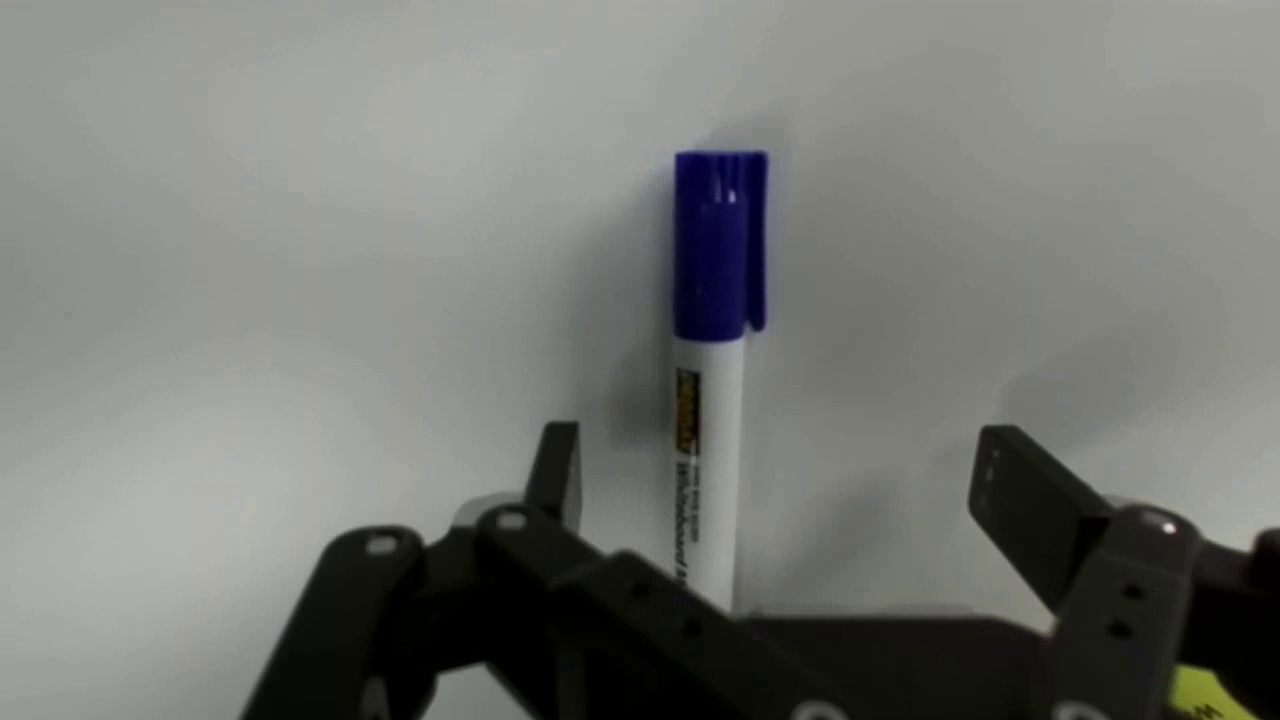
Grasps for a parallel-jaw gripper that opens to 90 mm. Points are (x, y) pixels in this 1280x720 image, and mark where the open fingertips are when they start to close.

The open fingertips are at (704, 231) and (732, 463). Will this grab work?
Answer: No

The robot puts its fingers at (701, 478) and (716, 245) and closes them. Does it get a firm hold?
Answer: No

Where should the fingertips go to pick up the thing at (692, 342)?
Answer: [[625, 390], [789, 391]]

